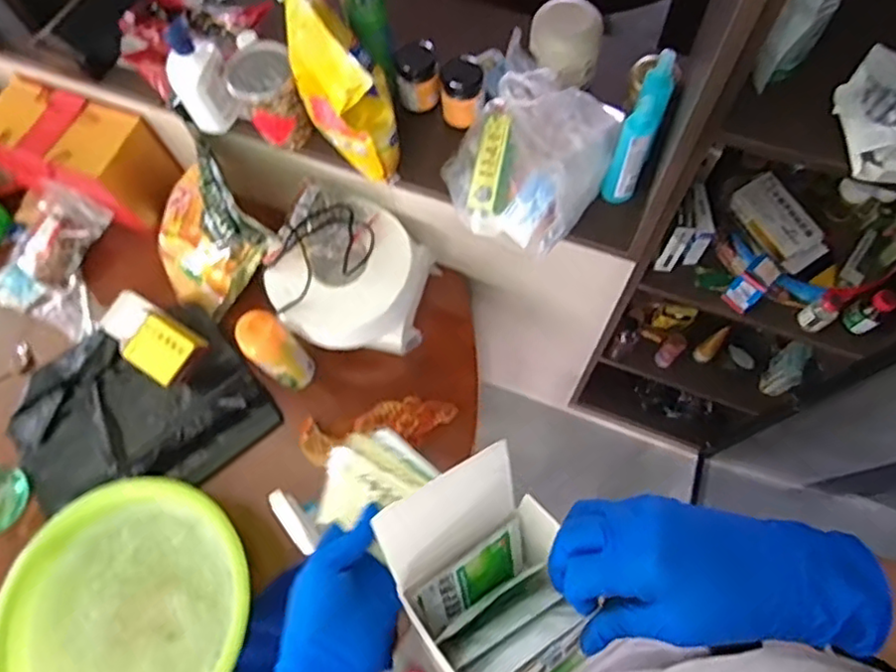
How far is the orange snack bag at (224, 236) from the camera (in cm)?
107.1
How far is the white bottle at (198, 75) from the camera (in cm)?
94.9
